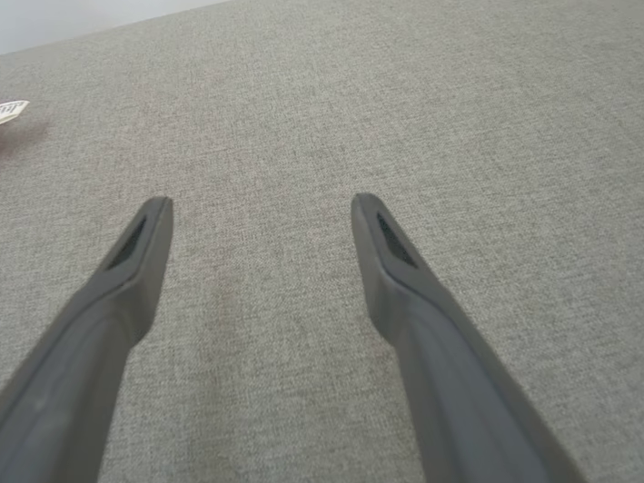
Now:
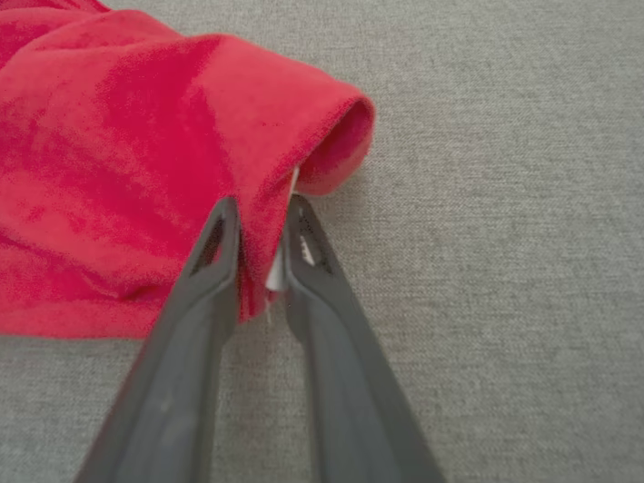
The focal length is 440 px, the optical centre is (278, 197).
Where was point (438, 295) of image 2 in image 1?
[302, 384]
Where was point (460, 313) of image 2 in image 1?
[322, 399]
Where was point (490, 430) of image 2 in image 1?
out of view
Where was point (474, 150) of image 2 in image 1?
[331, 234]
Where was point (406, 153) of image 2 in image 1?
[272, 247]
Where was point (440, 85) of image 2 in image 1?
[301, 175]
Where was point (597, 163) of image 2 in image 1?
[436, 229]
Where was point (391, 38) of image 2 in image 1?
[258, 135]
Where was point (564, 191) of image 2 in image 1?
hidden
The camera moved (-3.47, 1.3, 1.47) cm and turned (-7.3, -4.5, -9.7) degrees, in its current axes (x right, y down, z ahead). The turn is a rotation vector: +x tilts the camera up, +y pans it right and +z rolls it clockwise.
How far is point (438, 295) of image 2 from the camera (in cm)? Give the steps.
Same point in image 1: (302, 384)
Lens distortion: small
With the camera's turn undone = (302, 384) rotated by (7.3, 4.5, 9.7) degrees = (309, 326)
Disparity in x = 309 - 438 = -129 px
Pixels from centre = 309 - 278 = 31 px
Depth = (focal length * move right - pixels from centre * move ahead) / disparity = (440 * (-3.47) - 31 * 1.47) / (-129) = (-1526.8 - 45.57) / (-129) = -1572.37 / (-129) = 12.2 cm
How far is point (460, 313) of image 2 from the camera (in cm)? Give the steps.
Same point in image 1: (322, 399)
Lens distortion: small
With the camera's turn undone = (322, 399) rotated by (7.3, 4.5, 9.7) degrees = (325, 343)
Disparity in x = 325 - 460 = -135 px
Pixels from centre = 325 - 278 = 47 px
Depth = (focal length * move right - pixels from centre * move ahead) / disparity = (440 * (-3.47) - 47 * 1.47) / (-135) = (-1526.8 - 69.09) / (-135) = -1595.89 / (-135) = 11.8 cm
